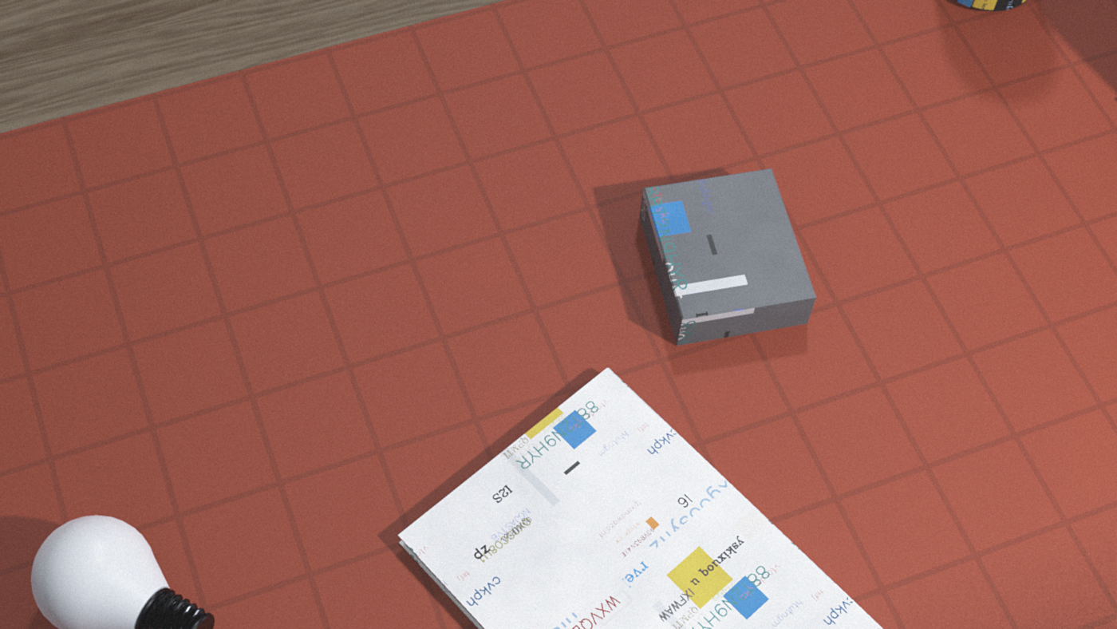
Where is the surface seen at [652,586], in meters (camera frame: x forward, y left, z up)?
(0.765, -0.044, -0.129)

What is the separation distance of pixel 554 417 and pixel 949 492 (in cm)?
20.0

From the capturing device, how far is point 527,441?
2.632 feet

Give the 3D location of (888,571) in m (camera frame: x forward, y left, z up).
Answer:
(0.785, -0.160, -0.124)

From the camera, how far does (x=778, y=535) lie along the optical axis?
2.564 ft

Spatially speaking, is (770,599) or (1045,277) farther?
(1045,277)

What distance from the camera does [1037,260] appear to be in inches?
34.73

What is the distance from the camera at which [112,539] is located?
0.723 metres

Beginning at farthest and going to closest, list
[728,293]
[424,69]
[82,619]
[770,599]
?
[424,69] → [728,293] → [770,599] → [82,619]

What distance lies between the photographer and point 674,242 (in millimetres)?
846

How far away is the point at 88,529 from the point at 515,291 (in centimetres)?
25.5

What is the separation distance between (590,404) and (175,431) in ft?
0.683

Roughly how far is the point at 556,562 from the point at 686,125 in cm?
28.1

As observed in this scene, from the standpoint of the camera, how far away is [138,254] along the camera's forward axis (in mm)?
862

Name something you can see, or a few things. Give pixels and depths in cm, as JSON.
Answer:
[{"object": "box", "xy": [725, 256], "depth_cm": 84.2}]

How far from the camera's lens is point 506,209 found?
2.906 feet

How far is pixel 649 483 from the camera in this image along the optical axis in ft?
2.602
